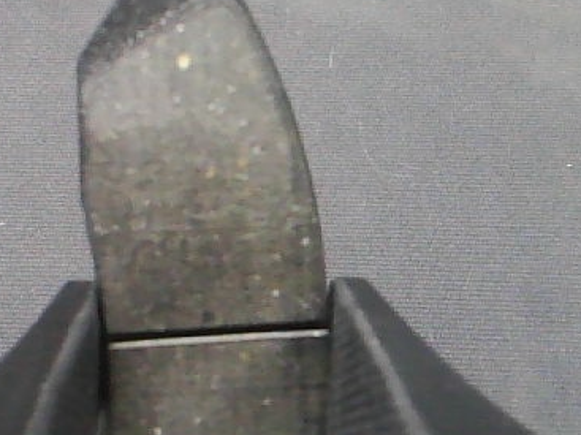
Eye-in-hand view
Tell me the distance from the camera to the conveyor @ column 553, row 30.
About 435 millimetres
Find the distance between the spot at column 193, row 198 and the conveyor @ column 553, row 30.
About 371 millimetres
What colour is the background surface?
Grey
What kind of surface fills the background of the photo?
A flat, finely textured surface
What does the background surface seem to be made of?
It seems to be made of a woven fabric or a finely ribbed belt material.
